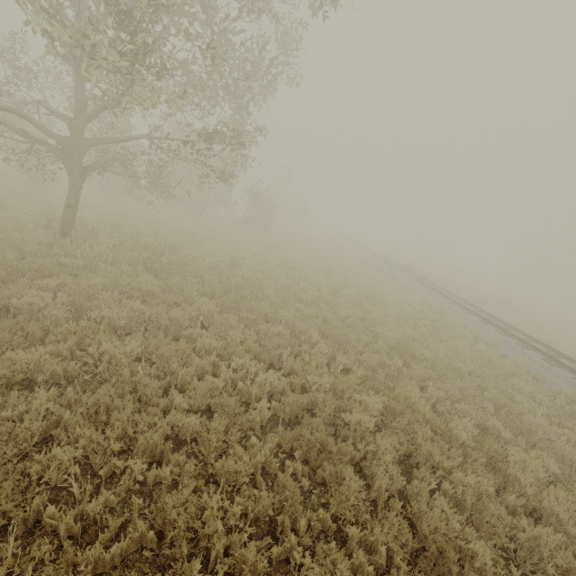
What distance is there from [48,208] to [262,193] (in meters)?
14.0

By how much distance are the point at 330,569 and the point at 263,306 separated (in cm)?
622

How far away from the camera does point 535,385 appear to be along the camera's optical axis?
30.7ft

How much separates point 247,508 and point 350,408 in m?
2.82

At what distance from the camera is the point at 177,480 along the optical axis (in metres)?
3.80

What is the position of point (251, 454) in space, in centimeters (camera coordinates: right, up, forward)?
(-54, -245, 424)

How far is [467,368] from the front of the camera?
30.1ft

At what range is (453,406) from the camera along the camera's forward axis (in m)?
7.05

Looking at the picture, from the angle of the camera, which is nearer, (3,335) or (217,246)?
(3,335)

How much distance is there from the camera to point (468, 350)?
11.3 m

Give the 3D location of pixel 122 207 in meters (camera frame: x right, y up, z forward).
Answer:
(-9.38, 4.58, 16.36)

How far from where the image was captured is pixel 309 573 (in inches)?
118

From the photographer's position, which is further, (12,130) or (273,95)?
(273,95)

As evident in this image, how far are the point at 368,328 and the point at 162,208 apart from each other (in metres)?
17.6

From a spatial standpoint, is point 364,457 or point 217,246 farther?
point 217,246

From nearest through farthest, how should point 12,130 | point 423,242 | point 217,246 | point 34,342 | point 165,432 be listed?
1. point 165,432
2. point 34,342
3. point 12,130
4. point 217,246
5. point 423,242

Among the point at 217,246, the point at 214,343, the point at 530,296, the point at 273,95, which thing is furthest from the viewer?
the point at 530,296

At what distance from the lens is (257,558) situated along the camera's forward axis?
9.69ft

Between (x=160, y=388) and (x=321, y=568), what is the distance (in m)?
3.45

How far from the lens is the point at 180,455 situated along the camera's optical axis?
407 centimetres

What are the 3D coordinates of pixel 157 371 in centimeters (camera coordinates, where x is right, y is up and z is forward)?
(-244, -157, 541)
